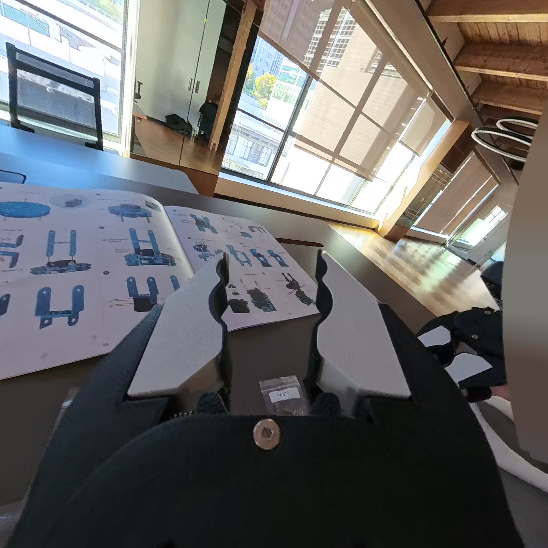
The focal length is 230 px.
Tell me if the open manual at (118, 267) is nearer to the camera than 4.3 in. Answer: No
Tell me if the small labelled screw bag at (283, 397) is nearer to the camera than 20 in. Answer: Yes
Tell me if the point at (452, 110) is nearer to the camera than 100 in. Answer: No
Tell me if the point at (132, 2) is nearer to the camera than 40 in. Answer: No
Tell me if the point at (87, 329) is nearer to the camera than 11 in. Answer: Yes
